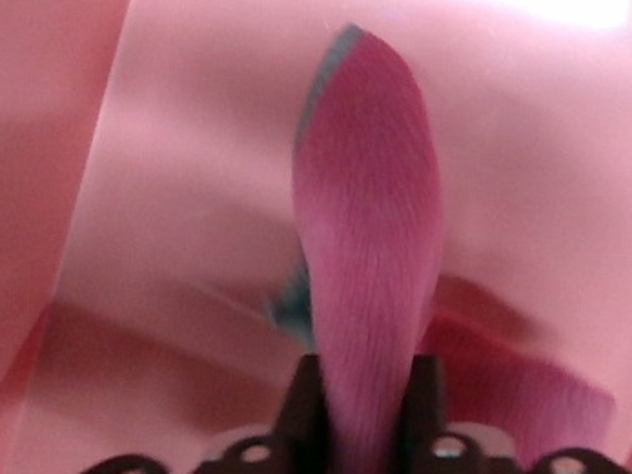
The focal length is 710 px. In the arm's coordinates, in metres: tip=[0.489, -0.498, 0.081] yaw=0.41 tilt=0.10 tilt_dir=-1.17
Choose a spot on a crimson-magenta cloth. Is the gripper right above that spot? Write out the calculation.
Crimson-magenta cloth: pixel (366, 241)
Spot straight below the gripper: (371, 390)
Offset right in the image ≈ 0.000 m
Offset up in the image ≈ 0.040 m
Image right, in the arm's axes = (cos(yaw), sin(yaw)) = (cos(0.41), sin(0.41)) = (0.917, 0.399)
Image up, in the arm's axes = (-sin(yaw), cos(yaw)) = (-0.399, 0.917)
Move = offset right × image right + offset up × image up = 0.000 × (0.917, 0.399) + 0.040 × (-0.399, 0.917) = (-0.016, 0.037) m
Goal = tip + move = (0.489, -0.498) + (-0.016, 0.037) = (0.473, -0.461) m
Distance to move = √((-0.016)² + 0.037²) = 0.040 m
Lined up (within 0.02 m)? 0.040 ≥ 0.02, so no
